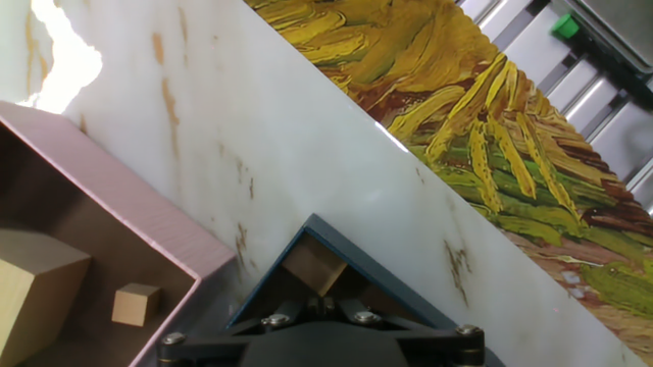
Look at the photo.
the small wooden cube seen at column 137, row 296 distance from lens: 0.274 meters
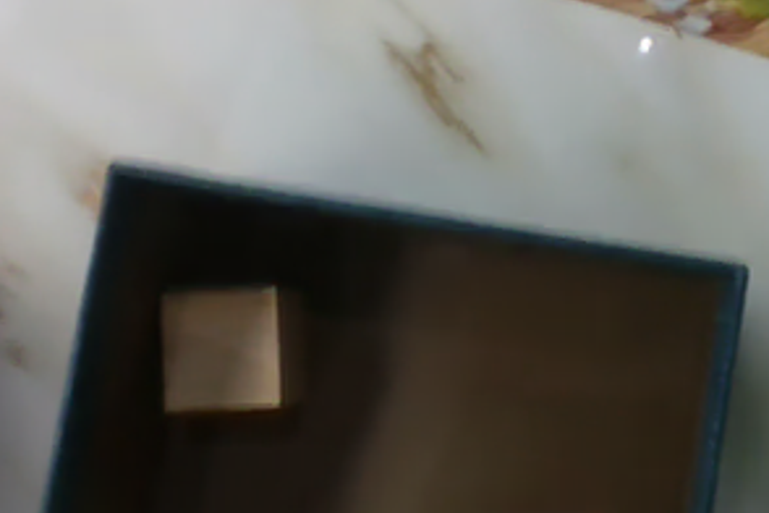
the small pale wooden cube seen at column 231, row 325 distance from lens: 0.304 meters
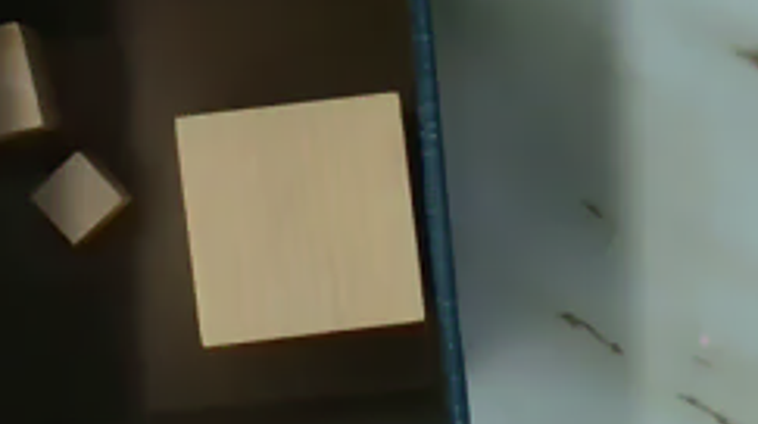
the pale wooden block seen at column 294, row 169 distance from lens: 0.366 meters
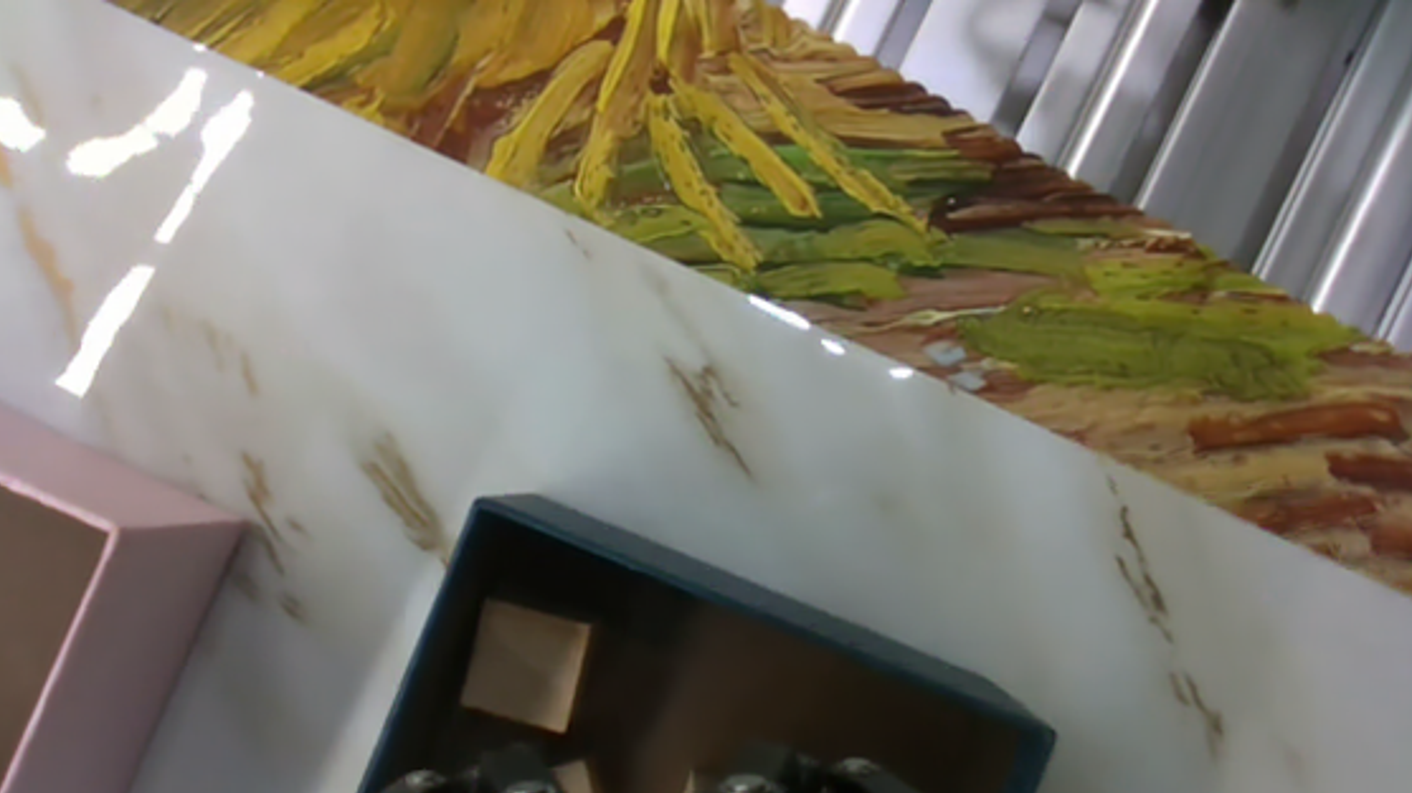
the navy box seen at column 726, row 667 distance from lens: 0.337 meters
